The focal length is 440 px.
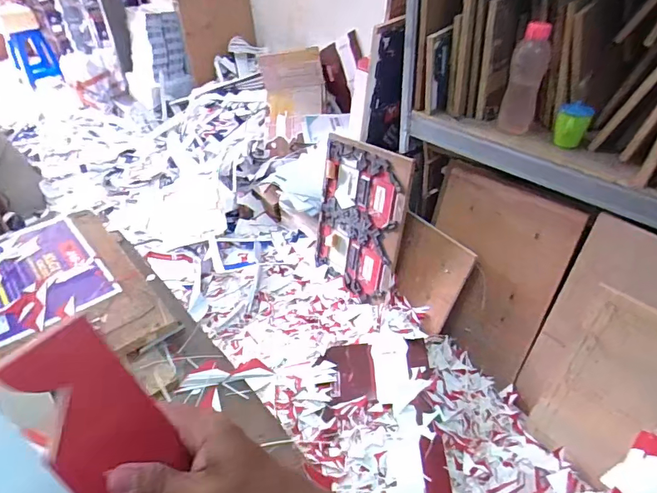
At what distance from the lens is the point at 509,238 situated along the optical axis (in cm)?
133.7

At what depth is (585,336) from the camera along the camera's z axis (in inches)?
44.59

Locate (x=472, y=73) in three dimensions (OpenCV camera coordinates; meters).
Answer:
(0.411, -0.493, 1.246)

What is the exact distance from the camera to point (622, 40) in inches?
45.36

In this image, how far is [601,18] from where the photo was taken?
4.266 feet

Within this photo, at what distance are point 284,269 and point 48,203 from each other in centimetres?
137.7

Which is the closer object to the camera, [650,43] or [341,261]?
[650,43]

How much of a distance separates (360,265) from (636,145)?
0.936 meters

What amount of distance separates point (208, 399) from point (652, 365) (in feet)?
3.427

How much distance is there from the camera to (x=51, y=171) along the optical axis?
2.477 metres

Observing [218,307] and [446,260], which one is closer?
[446,260]

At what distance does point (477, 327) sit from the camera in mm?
1447

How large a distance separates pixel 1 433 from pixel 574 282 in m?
1.250

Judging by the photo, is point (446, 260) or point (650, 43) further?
point (446, 260)

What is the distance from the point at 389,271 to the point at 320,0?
68.83 inches

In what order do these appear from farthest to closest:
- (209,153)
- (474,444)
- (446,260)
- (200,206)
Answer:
(209,153), (200,206), (446,260), (474,444)

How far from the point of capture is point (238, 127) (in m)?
2.406

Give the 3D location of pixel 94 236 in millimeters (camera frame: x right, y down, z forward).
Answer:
(-454, -19, 848)

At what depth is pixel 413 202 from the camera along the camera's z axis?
65.56 inches

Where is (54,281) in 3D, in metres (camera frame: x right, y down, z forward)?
(-0.466, 0.059, 0.743)

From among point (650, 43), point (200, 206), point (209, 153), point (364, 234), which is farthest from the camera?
point (209, 153)

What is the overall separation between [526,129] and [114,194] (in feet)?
6.772

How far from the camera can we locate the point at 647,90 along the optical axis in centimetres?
102.6
